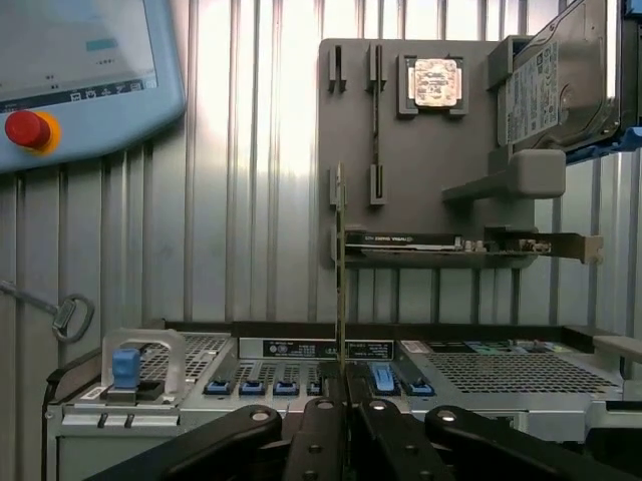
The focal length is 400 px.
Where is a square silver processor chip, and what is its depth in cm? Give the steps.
Location: (437, 75)
Opposite edges: (437, 58), (437, 106)
Span in pixels = 106 − 58 = 48 px
Actual span ≈ 4.4 cm
Depth = focal length × actual span ÷ span in pixels = 400 × 4.4 ÷ 48 = 36.7 cm
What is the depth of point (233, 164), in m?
0.374
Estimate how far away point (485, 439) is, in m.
0.088
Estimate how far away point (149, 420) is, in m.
0.212
